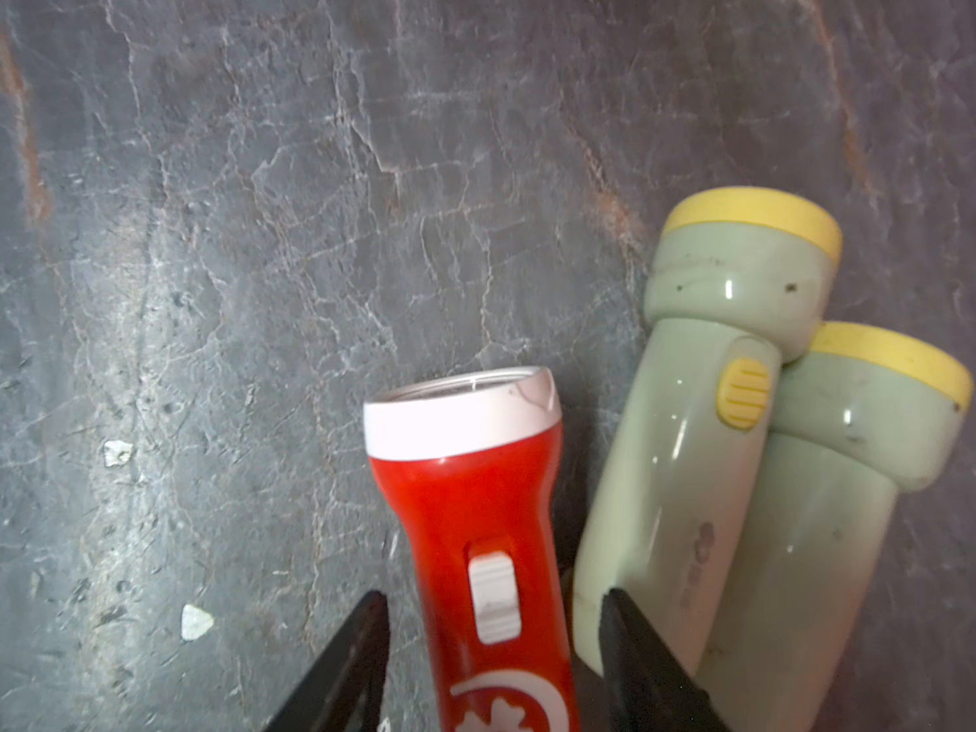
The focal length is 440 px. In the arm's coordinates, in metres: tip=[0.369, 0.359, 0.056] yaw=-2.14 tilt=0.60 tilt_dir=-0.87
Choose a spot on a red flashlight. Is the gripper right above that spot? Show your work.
Red flashlight: pixel (471, 510)
Where the gripper would land: (484, 612)
Gap right in the image ≈ -0.005 m
Gap up in the image ≈ 0.022 m
Image right, in the arm's axes = (cos(yaw), sin(yaw)) = (cos(-2.14), sin(-2.14)) = (-0.539, -0.842)
Image up, in the arm's axes = (-sin(yaw), cos(yaw)) = (0.842, -0.539)
Move = gap right * image right + gap up * image up = -0.005 * (-0.539, -0.842) + 0.022 * (0.842, -0.539) = (0.021, -0.008) m
Goal = tip + move = (0.369, 0.359) + (0.021, -0.008) = (0.390, 0.351) m
Length of the move = sqrt(0.021^2 + (-0.008)^2) = 0.022 m
Lined up (within 0.02 m)? 0.022 >= 0.02, so no
